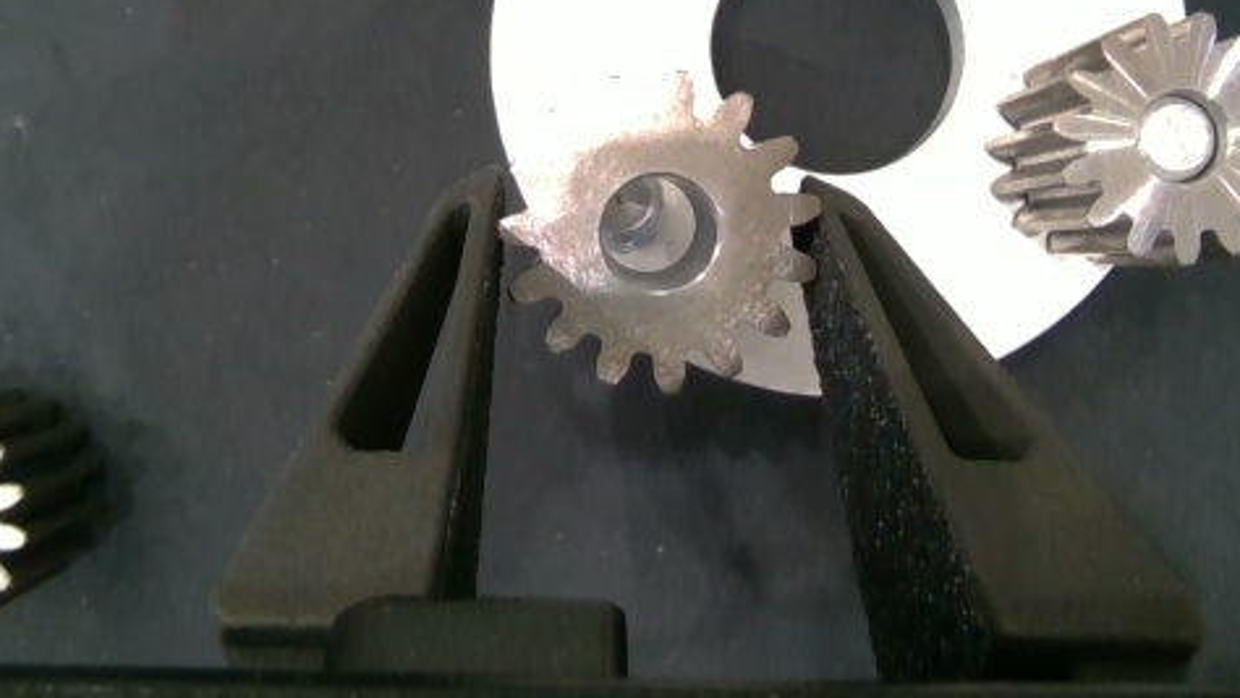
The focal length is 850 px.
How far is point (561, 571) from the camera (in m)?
0.175
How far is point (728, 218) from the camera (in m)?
0.107
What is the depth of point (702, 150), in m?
0.106
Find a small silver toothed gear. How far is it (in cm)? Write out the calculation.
Location: (1144, 152)
Opposite edges: (1144, 19), (1157, 262)
Span in pixels = √((1157 − 1144)² + (262 − 19)²) = 243 px
Physical span ≈ 4.1 cm
Depth = focal length × physical span ÷ span in pixels = 850 × 4.1 ÷ 243 = 14.3 cm
